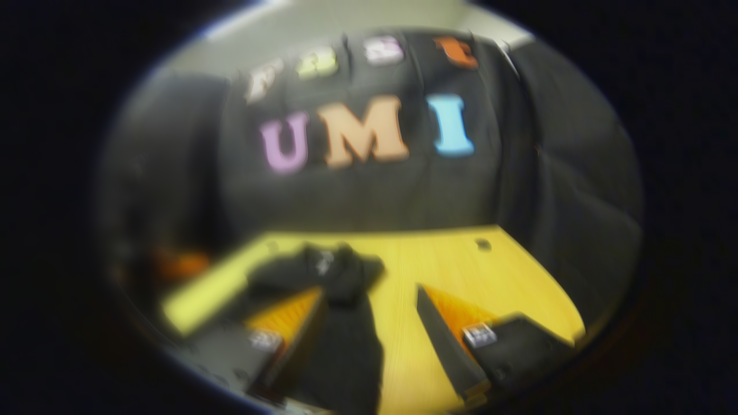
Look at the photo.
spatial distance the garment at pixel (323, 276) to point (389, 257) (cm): 22.3
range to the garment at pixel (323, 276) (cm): 47.2
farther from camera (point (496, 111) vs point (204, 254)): point (204, 254)
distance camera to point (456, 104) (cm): 58.3
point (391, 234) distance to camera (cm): 84.8
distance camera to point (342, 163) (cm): 78.3
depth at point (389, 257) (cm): 59.0
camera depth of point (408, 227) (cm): 82.2
